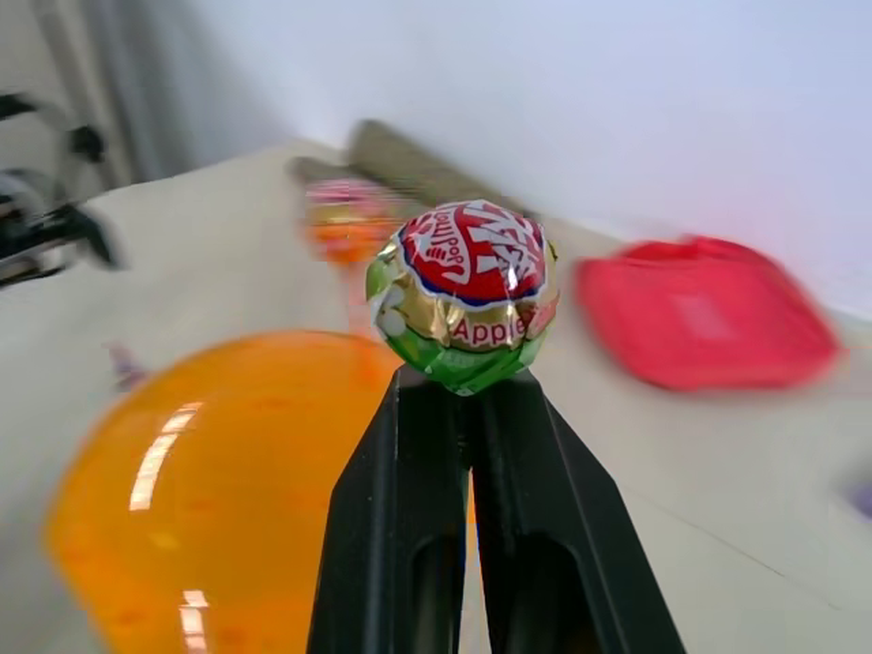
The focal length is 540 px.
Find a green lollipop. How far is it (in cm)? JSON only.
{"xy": [463, 293], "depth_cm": 6.8}
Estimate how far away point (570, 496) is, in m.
0.062
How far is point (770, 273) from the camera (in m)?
0.578
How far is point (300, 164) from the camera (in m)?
0.824
